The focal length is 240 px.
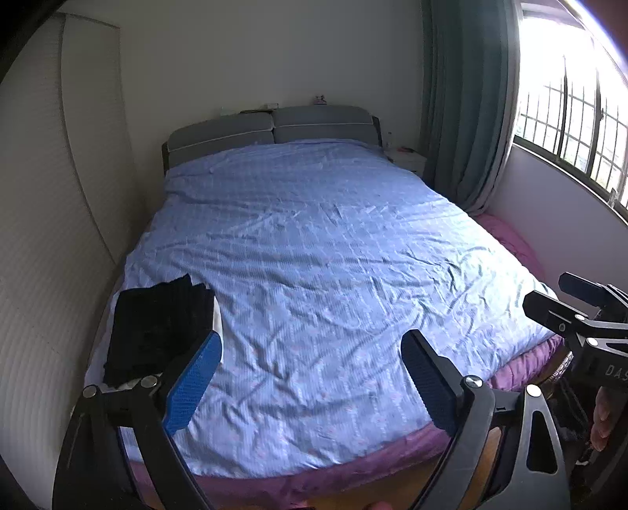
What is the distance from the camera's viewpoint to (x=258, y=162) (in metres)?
1.47

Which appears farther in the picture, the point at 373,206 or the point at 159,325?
the point at 373,206

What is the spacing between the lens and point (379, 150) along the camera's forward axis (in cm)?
185.3

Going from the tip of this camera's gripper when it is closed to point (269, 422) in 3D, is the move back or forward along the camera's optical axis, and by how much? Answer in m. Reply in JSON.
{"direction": "forward", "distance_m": 0.288}

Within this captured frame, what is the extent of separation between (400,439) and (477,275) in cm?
60.1

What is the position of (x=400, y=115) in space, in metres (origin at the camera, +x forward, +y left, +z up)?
(1.994, -0.913, 1.540)

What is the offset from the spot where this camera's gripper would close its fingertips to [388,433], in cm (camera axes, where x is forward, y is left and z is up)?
(25.4, -15.8, -30.5)

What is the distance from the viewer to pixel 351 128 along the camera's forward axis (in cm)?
177.6

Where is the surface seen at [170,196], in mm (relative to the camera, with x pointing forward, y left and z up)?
(1276, 872, 434)

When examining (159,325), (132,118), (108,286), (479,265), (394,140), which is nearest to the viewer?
(159,325)

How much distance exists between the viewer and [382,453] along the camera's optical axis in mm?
381

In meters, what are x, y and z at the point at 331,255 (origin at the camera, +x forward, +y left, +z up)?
(0.782, -0.068, 0.035)

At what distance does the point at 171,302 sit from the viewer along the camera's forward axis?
0.54m

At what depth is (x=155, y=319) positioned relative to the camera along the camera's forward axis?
503 mm

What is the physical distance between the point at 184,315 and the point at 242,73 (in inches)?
80.87

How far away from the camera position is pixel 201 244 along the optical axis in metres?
0.85

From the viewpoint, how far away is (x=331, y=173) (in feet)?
4.46

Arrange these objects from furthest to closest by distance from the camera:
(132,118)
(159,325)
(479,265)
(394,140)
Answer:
(394,140), (132,118), (479,265), (159,325)

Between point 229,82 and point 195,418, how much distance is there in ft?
7.45

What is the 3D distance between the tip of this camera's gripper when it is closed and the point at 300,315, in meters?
0.49

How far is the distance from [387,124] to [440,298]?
2.12m

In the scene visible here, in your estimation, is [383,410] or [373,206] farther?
[373,206]

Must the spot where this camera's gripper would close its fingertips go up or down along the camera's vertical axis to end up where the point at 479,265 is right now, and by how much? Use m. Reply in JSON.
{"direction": "up", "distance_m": 0.039}

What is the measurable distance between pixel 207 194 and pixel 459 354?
1355mm

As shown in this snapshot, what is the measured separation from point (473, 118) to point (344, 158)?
1.16 m

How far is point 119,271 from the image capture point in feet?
4.71

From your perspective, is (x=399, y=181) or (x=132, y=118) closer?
(x=399, y=181)
